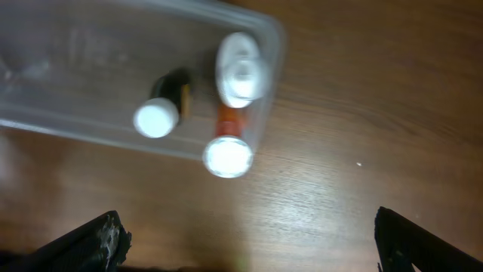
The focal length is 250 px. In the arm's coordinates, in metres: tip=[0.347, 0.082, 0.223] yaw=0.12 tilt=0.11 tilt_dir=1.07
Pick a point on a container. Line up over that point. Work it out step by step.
Container: at (87, 49)
Spot straight below the gripper: (231, 141)
Offset right in the image ≈ -0.164 m
Offset up in the image ≈ 0.064 m
Image right, in the arm's axes = (cos(yaw), sin(yaw)) = (cos(0.12), sin(0.12)) = (0.993, 0.120)
Image up, in the arm's axes = (-sin(yaw), cos(yaw)) = (-0.120, 0.993)
Move = offset right · image right + offset up · image up = -0.164 · (0.993, 0.120) + 0.064 · (-0.120, 0.993) = (-0.171, 0.044) m
Goal = tip + move = (0.347, 0.082) + (-0.171, 0.044) = (0.176, 0.126) m
Length of the move = √((-0.171)² + 0.044²) = 0.177 m
Lined up already (within 0.02 m)? 0.177 ≥ 0.02, so no
